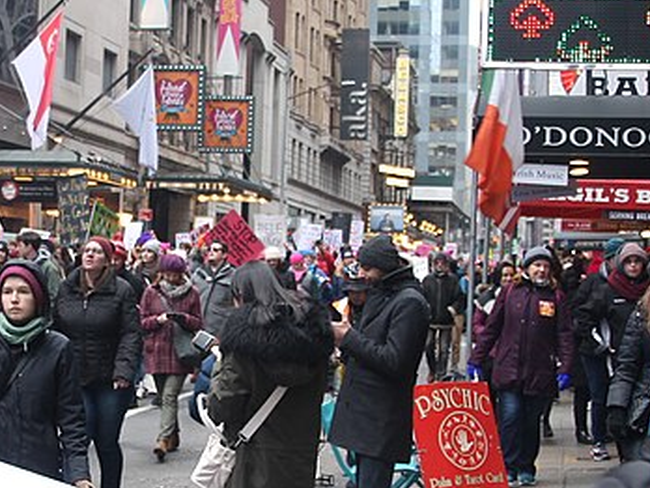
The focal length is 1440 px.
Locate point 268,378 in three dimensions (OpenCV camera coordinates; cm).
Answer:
(-25, 59, 634)

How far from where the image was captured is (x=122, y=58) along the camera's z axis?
47391mm

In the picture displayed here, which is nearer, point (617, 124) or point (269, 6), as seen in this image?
point (617, 124)

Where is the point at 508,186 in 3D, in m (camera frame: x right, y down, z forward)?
(1.55, -0.49, 12.43)

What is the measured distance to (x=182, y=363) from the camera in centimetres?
1398

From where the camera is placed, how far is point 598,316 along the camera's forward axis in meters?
14.7

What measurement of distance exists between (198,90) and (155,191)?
10.7 m

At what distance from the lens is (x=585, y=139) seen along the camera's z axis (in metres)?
13.4

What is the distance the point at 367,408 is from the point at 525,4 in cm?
316

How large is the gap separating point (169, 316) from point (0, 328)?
6900mm

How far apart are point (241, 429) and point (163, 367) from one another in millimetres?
7679

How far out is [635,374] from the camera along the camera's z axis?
1024 cm

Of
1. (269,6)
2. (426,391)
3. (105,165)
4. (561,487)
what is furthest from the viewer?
(269,6)

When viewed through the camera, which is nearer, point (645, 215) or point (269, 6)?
point (645, 215)

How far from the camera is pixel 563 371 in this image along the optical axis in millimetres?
15453

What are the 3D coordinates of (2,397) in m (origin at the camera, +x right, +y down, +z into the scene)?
(-1.63, 0.78, 7.17)

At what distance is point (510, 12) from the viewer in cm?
959

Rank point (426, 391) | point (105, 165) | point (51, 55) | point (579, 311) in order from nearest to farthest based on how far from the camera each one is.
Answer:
point (426, 391) → point (579, 311) → point (51, 55) → point (105, 165)

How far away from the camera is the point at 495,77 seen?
39.6 ft

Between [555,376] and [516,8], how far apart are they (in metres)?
4.29

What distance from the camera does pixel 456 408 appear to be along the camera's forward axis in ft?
32.9

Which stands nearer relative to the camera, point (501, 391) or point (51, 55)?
point (501, 391)

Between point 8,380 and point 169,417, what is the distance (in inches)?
254
